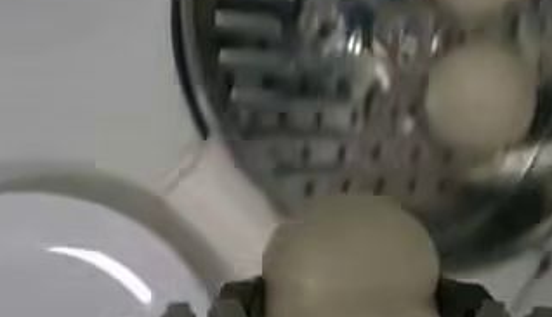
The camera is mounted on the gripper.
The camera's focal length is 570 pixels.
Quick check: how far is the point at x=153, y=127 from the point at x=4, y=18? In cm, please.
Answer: Roughly 14.2 cm.
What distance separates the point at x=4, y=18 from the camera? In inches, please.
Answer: About 18.4 in.
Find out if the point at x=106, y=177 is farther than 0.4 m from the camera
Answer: yes
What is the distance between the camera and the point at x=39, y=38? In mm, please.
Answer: About 472 mm from the camera.
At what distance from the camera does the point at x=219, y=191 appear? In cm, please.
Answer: I'd estimate 50.7 cm.
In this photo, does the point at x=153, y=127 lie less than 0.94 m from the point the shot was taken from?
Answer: yes
